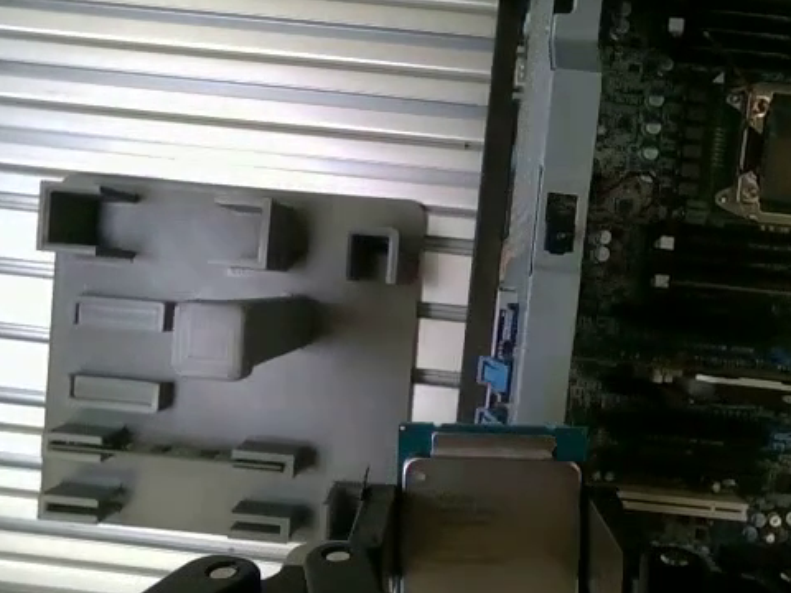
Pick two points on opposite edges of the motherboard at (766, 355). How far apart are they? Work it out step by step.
Real size ≈ 29.7 cm
Edges: (766, 7), (766, 546)
Size in pixels = 546 - 7 = 539 px
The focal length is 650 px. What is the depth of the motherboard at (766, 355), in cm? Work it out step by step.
Depth = focal length · real size / size in pixels = 650 · 29.7 / 539 = 35.8 cm
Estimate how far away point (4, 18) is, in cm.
38.7
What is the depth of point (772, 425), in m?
0.36
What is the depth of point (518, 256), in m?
0.26
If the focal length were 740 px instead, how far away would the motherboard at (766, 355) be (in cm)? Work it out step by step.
Depth = focal length · real size / size in pixels = 740 · 29.7 / 539 = 40.8 cm
